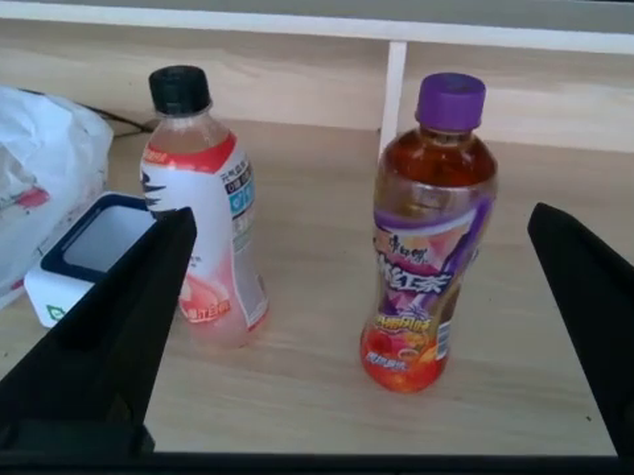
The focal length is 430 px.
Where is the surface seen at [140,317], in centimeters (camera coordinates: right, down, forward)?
(-3.6, 1.6, 8.9)

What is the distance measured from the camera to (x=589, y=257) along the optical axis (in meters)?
0.10

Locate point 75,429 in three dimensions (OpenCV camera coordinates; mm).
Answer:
(-35, 28, 64)

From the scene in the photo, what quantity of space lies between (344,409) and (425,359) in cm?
6.8

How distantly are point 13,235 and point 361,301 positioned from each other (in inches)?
11.99

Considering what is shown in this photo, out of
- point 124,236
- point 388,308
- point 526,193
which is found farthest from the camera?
point 526,193

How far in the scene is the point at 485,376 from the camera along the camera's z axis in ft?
1.05

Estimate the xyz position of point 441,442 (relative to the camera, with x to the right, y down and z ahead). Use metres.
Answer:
(0.084, 0.138, 0.286)

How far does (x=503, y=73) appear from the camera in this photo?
0.53 m

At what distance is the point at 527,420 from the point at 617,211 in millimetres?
297

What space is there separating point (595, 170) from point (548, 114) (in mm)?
93

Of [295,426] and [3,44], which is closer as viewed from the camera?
[295,426]

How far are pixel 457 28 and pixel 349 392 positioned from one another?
0.35m

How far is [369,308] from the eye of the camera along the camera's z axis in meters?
0.37

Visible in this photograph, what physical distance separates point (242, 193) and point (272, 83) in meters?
0.40

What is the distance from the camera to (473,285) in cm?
38.7

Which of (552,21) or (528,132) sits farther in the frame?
(528,132)

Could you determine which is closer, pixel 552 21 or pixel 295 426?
pixel 295 426

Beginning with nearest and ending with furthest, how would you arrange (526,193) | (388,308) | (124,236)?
(388,308) → (124,236) → (526,193)

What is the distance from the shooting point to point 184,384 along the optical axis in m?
0.32

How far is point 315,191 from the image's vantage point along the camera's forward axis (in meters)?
0.50

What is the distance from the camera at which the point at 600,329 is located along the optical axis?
0.304ft

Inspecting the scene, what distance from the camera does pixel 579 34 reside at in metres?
0.39
